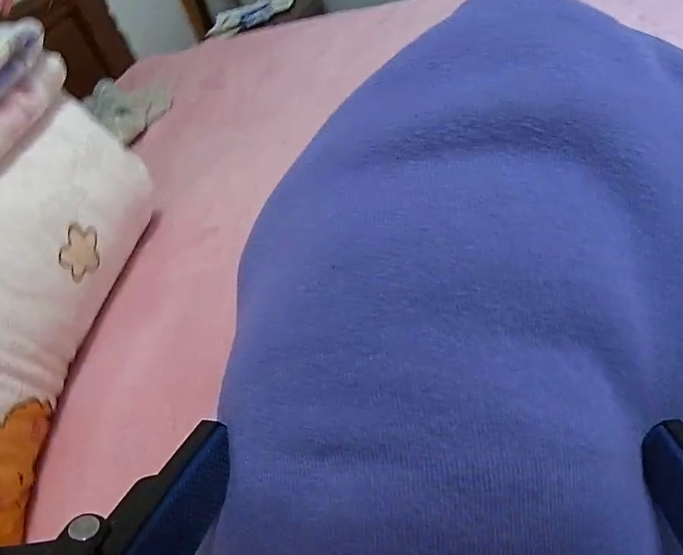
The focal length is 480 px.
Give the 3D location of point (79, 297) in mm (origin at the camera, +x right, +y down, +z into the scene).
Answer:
(-308, 21, 501)

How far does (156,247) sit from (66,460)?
29.7cm

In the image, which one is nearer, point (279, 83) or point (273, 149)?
point (273, 149)

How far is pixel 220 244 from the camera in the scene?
0.567m

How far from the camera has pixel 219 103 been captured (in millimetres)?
892

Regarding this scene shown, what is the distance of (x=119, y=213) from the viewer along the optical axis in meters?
0.558

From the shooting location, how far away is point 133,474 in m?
0.388

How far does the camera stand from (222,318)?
480 millimetres

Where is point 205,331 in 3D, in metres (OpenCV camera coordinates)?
(-0.139, 0.053, 0.475)

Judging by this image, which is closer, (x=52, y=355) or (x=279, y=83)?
(x=52, y=355)

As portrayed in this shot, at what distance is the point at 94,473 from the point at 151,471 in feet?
0.261

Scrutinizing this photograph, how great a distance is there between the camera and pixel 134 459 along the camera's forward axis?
1.308 feet

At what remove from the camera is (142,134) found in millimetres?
936

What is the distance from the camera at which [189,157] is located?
2.532 feet

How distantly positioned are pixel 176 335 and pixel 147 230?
0.232 metres

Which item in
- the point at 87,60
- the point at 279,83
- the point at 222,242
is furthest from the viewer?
the point at 87,60

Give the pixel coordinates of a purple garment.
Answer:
(517,245)

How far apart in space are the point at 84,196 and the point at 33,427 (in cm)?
26.4
